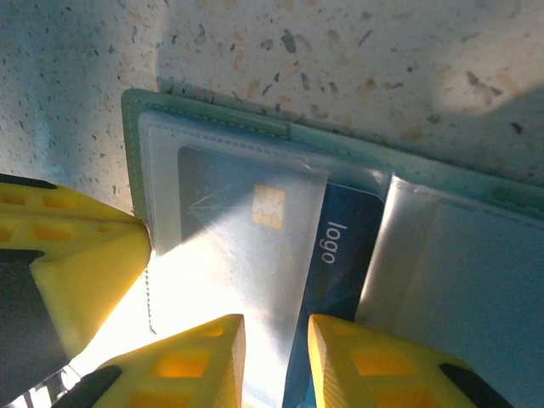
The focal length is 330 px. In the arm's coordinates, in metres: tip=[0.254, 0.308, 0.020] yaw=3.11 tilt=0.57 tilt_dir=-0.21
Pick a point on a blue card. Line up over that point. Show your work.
Blue card: at (338, 246)
Where the gripper would land: (286, 321)
Error right in the image ≈ 0.015 m
Error up in the image ≈ 0.028 m
Image right, in the arm's axes = (cos(yaw), sin(yaw)) = (cos(3.11), sin(3.11)) = (-1.000, 0.032)
Image up, in the arm's axes = (-sin(yaw), cos(yaw)) = (-0.032, -1.000)
Move = error right * image right + error up * image up = 0.015 * (-1.000, 0.032) + 0.028 * (-0.032, -1.000) = (-0.016, -0.028) m
Goal = tip + move = (0.254, 0.308) + (-0.016, -0.028) = (0.238, 0.280) m
Distance to move = sqrt((-0.016)^2 + (-0.028)^2) = 0.032 m
Lined up before moving (within 0.02 m)? 0.032 >= 0.02, so no
